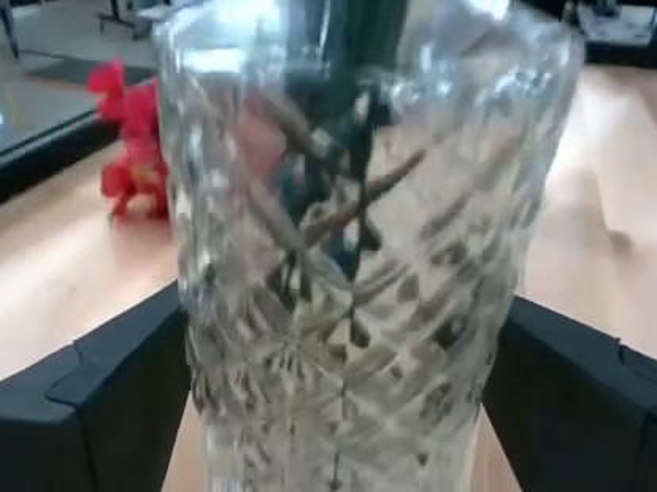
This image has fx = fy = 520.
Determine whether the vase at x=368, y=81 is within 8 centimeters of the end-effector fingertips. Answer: Yes
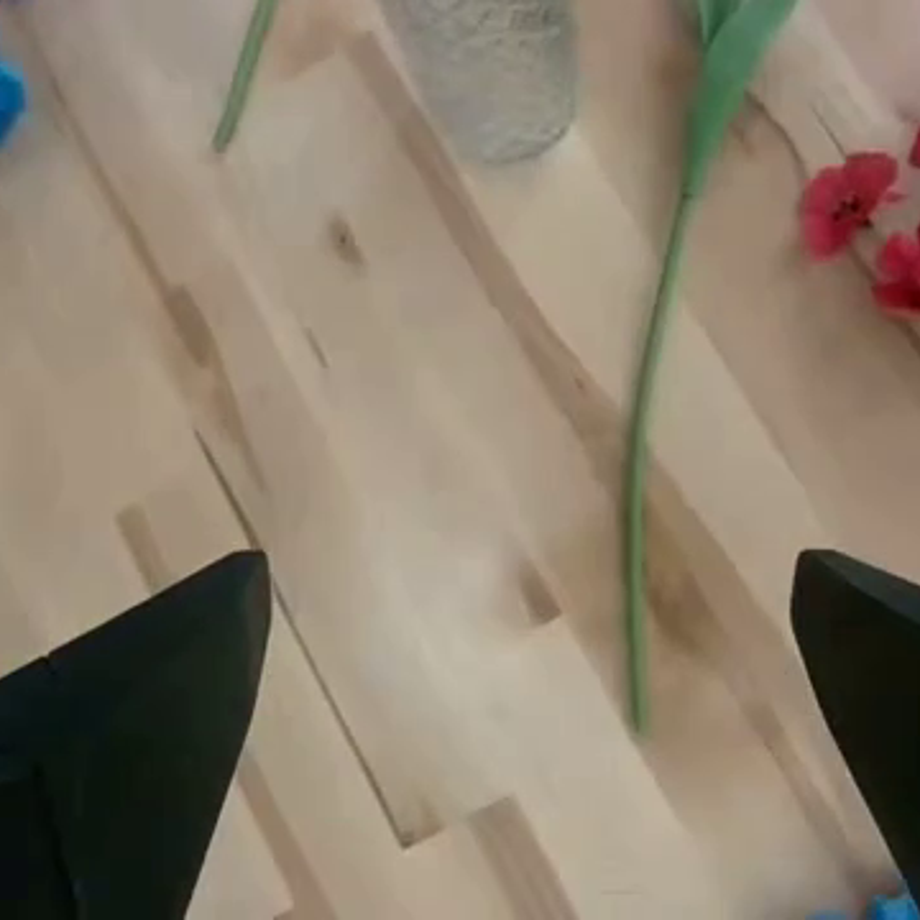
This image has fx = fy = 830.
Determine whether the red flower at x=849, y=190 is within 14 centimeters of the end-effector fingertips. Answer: No
